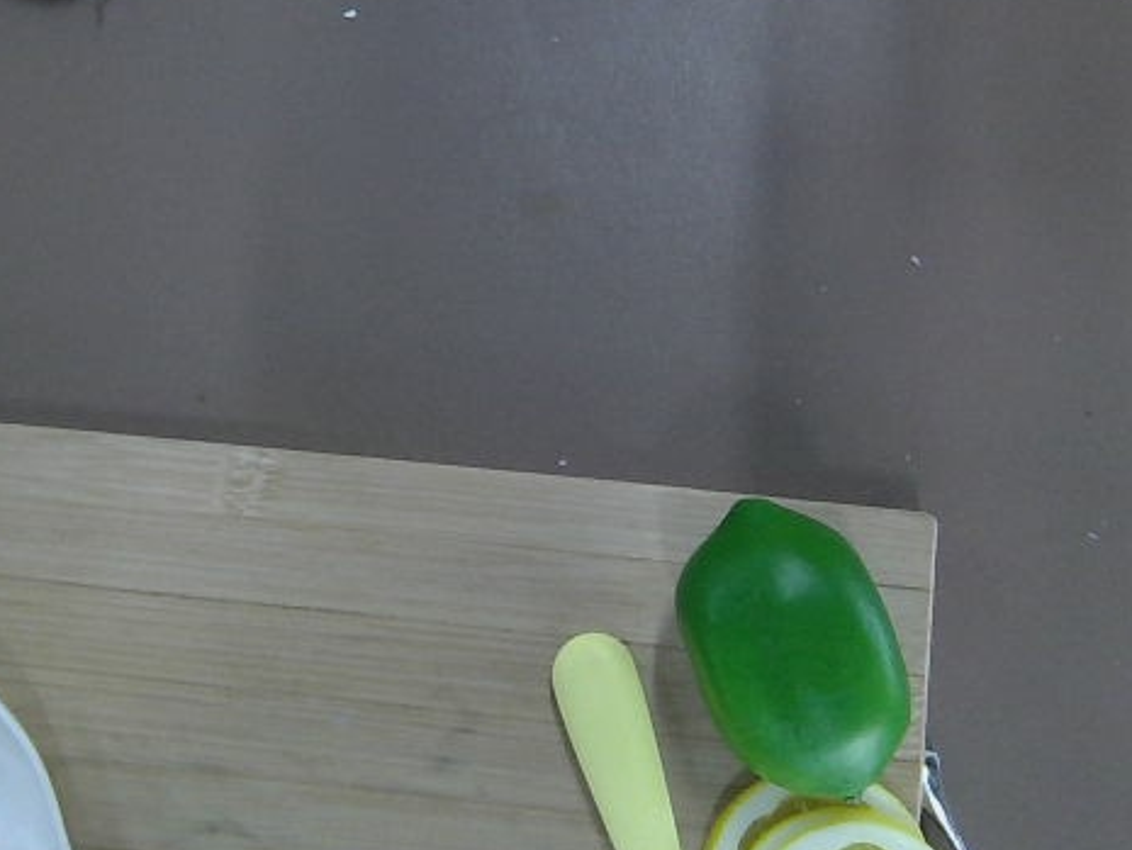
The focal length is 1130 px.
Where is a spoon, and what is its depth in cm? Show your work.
Position in the image: (600, 697)
Endpoints: (604, 827), (670, 808)
Span in the image = √((670 − 604)² + (827 − 808)²) = 69 px
Actual span ≈ 1.7 cm
Depth = focal length × actual span ÷ span in the image = 1130 × 1.7 ÷ 69 = 27.8 cm
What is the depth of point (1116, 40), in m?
0.333
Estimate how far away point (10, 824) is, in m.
0.286
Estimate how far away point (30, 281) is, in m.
0.331
